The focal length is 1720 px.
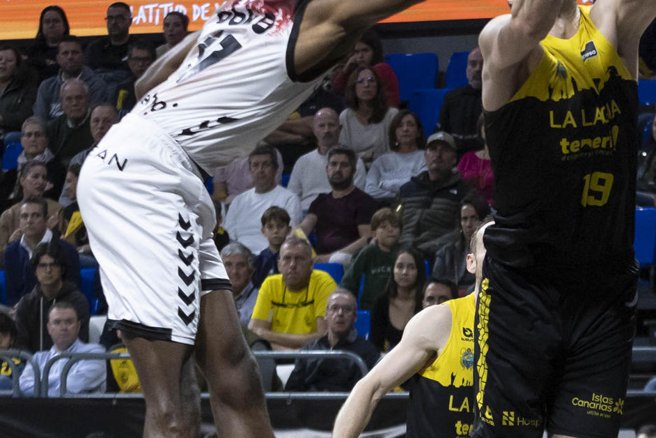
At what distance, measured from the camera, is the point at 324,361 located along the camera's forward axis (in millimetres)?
10696

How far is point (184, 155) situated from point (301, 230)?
7.27 m

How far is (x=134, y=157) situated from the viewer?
5293mm

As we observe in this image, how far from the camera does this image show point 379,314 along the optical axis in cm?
1159

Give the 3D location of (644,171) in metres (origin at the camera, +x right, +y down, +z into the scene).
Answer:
(2.38, -0.36, 12.87)

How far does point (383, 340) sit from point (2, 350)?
2516mm

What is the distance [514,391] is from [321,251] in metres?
7.98

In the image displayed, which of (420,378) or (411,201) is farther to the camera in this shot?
(411,201)

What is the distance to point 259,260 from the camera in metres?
12.7

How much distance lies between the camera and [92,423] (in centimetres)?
1072

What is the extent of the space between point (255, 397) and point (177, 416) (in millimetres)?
280

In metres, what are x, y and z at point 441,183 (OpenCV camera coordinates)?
(0.84, -0.26, 12.63)

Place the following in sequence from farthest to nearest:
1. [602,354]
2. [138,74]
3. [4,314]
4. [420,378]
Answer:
[138,74] > [4,314] > [420,378] > [602,354]

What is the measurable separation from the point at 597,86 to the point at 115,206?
151cm

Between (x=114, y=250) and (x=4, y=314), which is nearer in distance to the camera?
(x=114, y=250)

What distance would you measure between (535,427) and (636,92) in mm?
1082

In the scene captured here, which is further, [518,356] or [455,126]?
[455,126]

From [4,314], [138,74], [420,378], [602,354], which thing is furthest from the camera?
[138,74]

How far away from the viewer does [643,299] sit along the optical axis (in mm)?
12709

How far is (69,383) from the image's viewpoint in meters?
11.4

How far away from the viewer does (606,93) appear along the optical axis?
515 centimetres

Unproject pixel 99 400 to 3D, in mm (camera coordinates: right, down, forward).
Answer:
(-1415, 1121, 10671)

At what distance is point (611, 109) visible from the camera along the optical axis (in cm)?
515
